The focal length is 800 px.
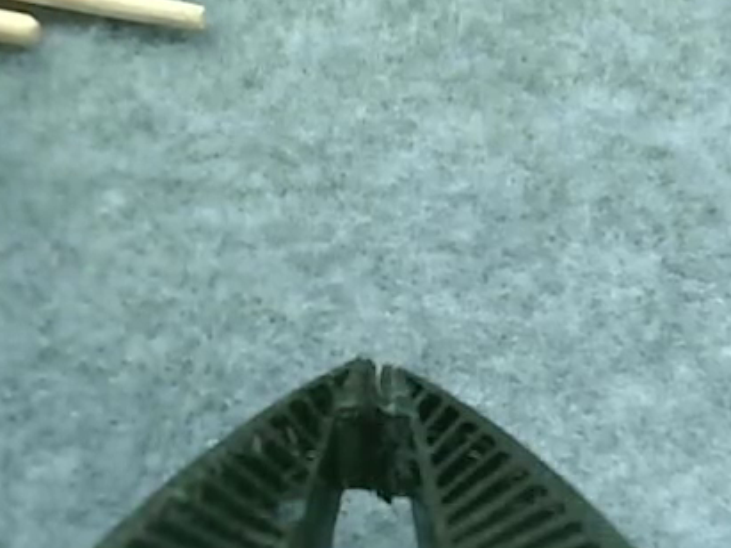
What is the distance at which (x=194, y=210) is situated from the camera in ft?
0.480

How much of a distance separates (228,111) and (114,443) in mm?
61

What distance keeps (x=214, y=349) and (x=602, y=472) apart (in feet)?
0.232

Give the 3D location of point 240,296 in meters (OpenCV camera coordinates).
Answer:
(-0.022, 0.004, 0.144)

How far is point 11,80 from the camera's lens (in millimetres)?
150

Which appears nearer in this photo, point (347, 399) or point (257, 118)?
point (347, 399)

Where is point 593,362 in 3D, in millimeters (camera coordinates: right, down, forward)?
(41, 16, 142)

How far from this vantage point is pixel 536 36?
0.151m

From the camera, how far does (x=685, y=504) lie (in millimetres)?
138

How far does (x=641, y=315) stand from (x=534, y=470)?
54mm

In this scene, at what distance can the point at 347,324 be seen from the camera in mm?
143

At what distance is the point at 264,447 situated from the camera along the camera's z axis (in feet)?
0.345

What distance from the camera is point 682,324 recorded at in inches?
5.61

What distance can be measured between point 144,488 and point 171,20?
0.083 metres

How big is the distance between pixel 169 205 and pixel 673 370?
0.311 ft

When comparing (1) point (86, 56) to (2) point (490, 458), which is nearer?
(2) point (490, 458)

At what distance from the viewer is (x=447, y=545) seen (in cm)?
9.0

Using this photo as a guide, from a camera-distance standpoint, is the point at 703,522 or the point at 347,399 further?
the point at 703,522

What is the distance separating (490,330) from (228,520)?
65mm

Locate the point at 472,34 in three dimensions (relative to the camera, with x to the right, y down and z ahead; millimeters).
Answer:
(20, -46, 151)

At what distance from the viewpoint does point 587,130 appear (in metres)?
0.148
